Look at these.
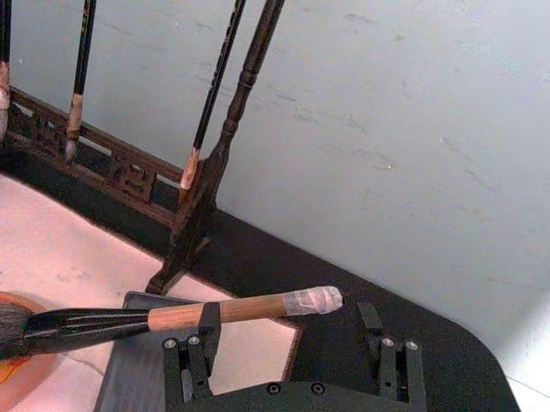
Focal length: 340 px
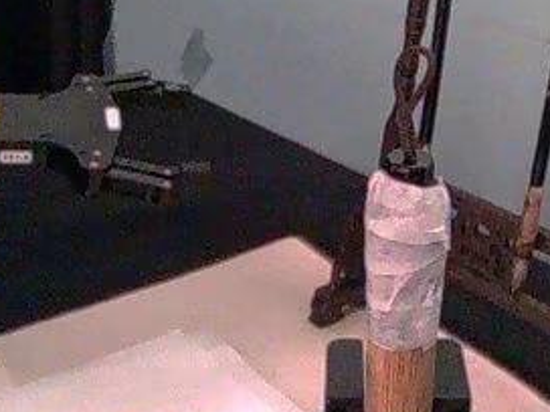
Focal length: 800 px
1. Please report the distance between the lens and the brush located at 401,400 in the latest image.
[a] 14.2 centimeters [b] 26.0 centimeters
a
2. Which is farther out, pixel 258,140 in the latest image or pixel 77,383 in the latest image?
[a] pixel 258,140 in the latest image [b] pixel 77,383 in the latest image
a
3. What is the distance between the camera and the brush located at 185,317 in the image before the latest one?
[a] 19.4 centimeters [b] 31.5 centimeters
a
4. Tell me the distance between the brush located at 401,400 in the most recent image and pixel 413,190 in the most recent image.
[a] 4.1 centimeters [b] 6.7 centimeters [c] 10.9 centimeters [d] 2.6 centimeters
a
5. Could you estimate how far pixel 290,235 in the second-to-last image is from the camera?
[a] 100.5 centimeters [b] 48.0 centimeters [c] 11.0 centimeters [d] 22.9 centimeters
b
